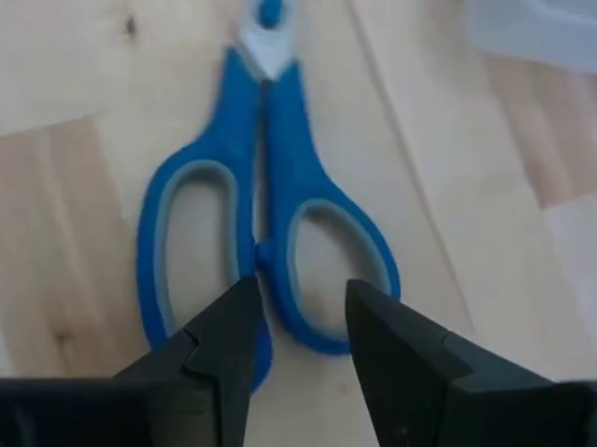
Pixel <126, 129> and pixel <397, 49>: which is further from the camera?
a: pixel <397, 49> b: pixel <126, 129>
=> a: pixel <397, 49>
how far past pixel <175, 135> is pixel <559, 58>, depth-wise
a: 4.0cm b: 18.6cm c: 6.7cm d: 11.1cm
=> a: 4.0cm
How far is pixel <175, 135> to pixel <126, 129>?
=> 1.4cm
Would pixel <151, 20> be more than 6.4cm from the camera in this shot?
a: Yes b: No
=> a: Yes
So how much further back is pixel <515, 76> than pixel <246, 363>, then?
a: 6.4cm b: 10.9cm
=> a: 6.4cm
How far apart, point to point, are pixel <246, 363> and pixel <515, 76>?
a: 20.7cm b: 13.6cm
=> b: 13.6cm
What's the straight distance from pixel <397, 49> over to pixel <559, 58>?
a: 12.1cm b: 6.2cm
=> b: 6.2cm
